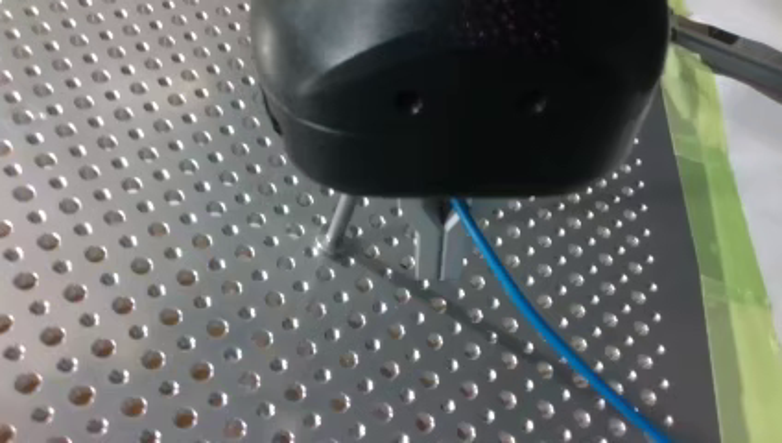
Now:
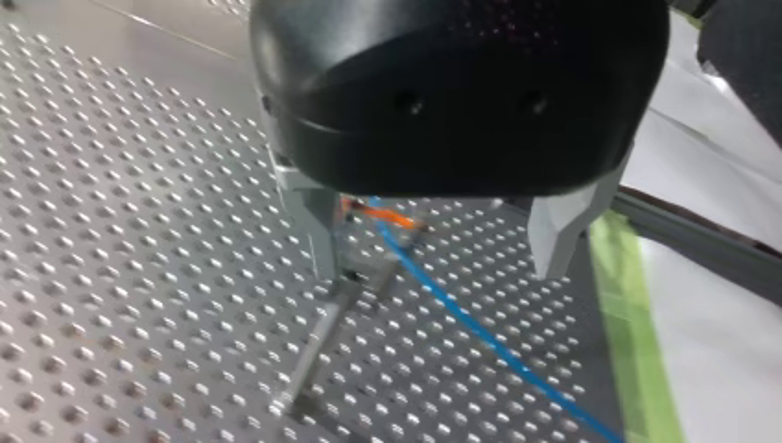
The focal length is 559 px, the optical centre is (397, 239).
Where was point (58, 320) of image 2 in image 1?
[75, 161]
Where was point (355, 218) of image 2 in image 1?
hidden
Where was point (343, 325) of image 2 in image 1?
hidden
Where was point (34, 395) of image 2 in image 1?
[57, 238]
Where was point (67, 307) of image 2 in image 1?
[84, 149]
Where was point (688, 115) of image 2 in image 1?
out of view
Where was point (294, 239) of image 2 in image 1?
hidden
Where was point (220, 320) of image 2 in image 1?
[252, 162]
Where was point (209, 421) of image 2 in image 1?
[249, 264]
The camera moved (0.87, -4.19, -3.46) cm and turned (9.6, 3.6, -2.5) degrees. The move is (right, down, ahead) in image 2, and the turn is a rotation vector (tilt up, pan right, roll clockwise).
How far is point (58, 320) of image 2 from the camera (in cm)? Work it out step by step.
In image 1: (75, 161)
Lens distortion: small
Corrected for the turn = (75, 161) rotated by (-9.6, -3.6, 2.5) degrees = (32, 239)
Disparity in y = 239 - 320 = -81 px
Pixels from centre = 239 - 239 = 0 px
Depth = (focal length * move down - pixels from centre * move ahead) / disparity = (559 * (-4.19) - 0 * (-3.46)) / (-81) = (-2342.21 - 0) / (-81) = -2342.21 / (-81) = 28.9 cm
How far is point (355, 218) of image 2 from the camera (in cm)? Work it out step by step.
In image 1: hidden, so can't triangulate
Estimated depth: about 42.1 cm
